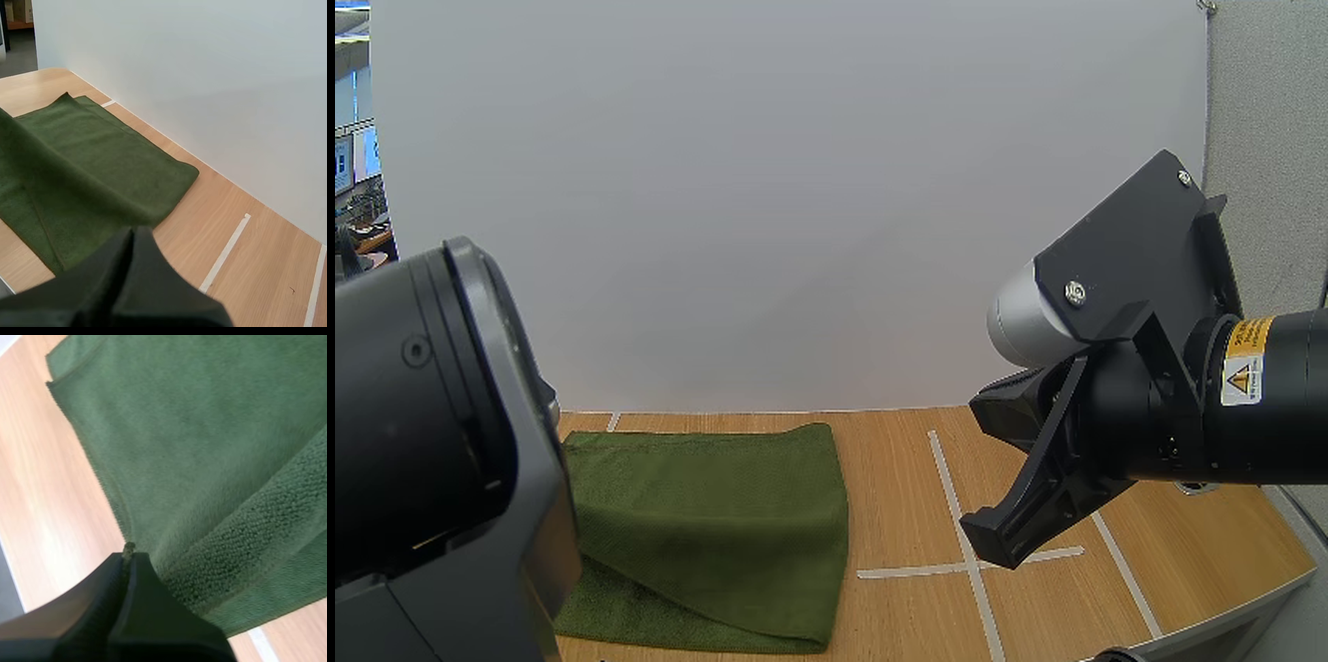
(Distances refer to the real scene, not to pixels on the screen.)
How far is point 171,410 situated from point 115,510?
0.366 ft

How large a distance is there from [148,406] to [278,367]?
119 millimetres

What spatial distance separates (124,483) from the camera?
0.26 meters

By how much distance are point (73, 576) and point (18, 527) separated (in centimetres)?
9.6

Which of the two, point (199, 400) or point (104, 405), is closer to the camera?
point (199, 400)

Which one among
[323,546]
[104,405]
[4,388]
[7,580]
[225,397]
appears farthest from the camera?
[7,580]

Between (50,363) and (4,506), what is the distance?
179 millimetres

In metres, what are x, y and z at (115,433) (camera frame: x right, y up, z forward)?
(-0.049, 0.066, 0.268)

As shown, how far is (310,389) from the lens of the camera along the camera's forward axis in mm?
209

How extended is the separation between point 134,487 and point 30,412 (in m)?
0.17

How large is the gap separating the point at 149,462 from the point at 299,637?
0.634 ft

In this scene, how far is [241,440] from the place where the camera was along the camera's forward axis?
0.736 ft

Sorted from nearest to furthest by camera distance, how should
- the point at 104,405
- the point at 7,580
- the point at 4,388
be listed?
the point at 104,405 < the point at 4,388 < the point at 7,580

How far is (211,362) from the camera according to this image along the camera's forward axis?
0.24 metres

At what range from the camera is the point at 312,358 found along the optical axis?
21.2 cm

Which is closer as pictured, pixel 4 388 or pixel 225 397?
pixel 225 397

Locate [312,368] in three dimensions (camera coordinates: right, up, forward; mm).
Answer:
(119, 103, 210)

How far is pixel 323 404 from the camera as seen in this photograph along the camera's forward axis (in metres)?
0.20

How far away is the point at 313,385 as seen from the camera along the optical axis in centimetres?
20.9

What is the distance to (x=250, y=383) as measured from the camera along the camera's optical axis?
0.23 metres

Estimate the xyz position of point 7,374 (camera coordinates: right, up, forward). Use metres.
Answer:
(-0.196, 0.156, 0.325)

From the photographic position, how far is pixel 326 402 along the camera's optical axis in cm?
20.4

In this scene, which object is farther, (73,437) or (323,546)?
(73,437)
